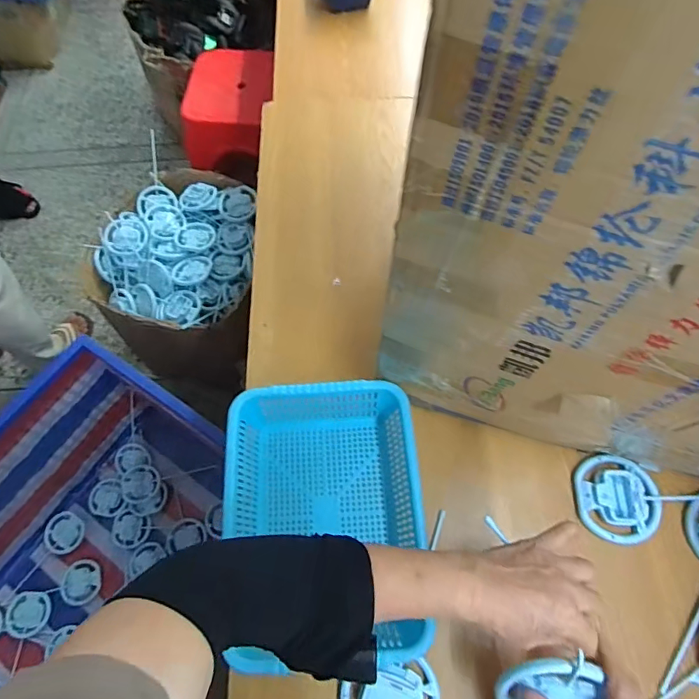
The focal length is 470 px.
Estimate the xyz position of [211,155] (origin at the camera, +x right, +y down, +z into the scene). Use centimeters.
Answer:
(-41.6, -58.7, 142.9)

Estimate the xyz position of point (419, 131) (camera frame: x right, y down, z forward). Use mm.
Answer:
(39, -122, 265)

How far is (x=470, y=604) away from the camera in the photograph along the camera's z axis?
374 mm

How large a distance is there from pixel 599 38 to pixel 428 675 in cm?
59.0

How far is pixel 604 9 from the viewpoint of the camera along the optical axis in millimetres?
182

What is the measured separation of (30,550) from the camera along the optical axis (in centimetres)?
129.1

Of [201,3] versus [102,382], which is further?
[201,3]

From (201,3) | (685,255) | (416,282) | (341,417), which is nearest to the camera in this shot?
(685,255)

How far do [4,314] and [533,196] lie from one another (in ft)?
4.442

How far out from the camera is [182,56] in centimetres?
160.7

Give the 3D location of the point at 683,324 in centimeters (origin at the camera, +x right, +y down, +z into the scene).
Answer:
(21.9, -1.6, 31.0)

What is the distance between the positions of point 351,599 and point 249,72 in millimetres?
1513

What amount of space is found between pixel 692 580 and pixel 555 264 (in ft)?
1.647

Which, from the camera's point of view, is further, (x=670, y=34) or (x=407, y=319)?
(x=407, y=319)

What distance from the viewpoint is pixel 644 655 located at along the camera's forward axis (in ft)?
1.759

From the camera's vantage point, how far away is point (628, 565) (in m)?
0.576

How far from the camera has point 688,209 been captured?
0.239m

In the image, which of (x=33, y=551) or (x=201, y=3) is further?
(x=201, y=3)

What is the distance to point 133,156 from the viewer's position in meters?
1.997

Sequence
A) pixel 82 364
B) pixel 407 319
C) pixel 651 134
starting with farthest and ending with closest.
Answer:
pixel 82 364 > pixel 407 319 > pixel 651 134

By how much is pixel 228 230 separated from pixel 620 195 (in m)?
1.168

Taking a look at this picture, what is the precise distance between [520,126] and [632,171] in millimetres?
58

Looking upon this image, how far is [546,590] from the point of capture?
37.7cm
